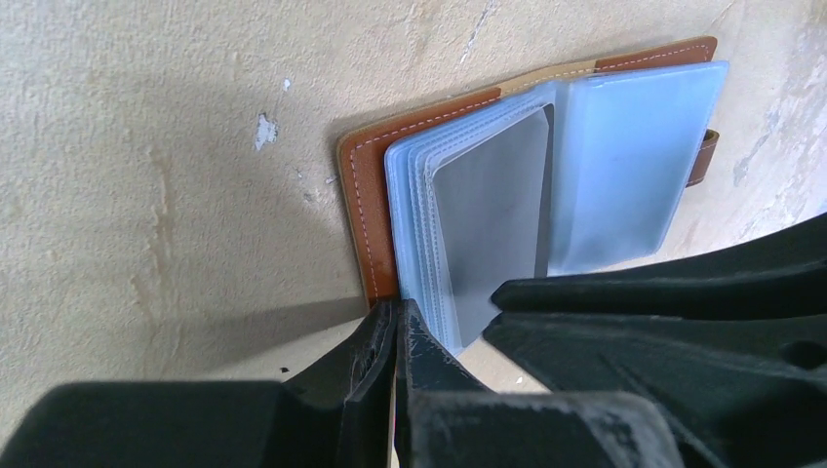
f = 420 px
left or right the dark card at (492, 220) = right
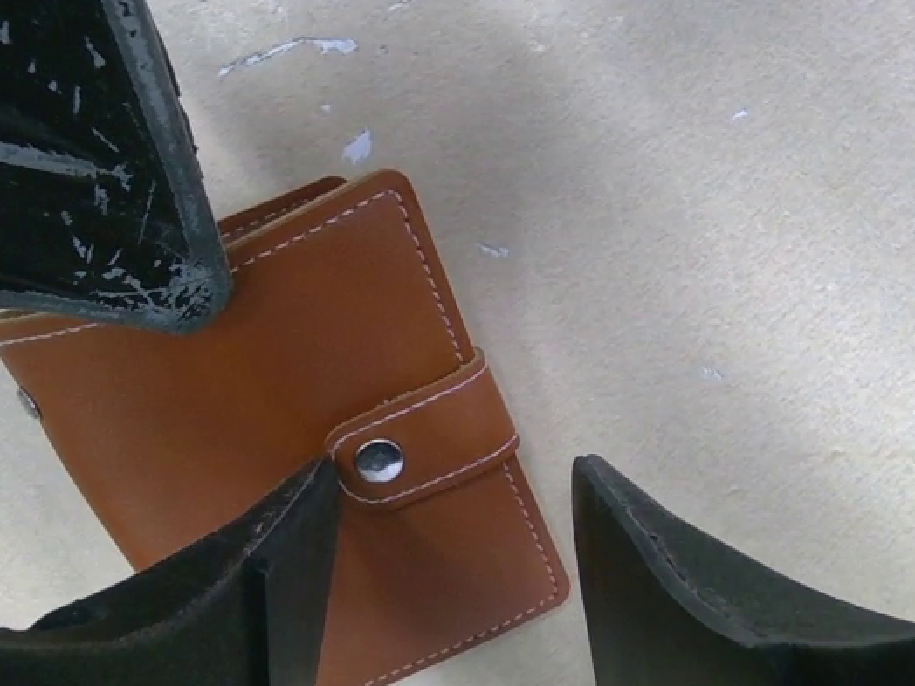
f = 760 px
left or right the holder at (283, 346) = left
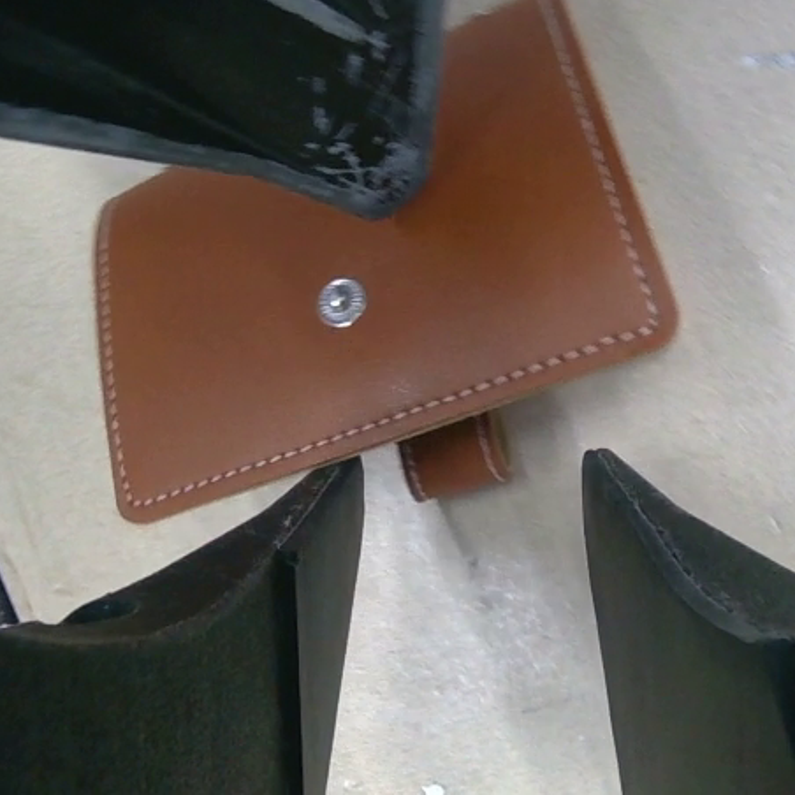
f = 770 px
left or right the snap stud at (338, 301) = left
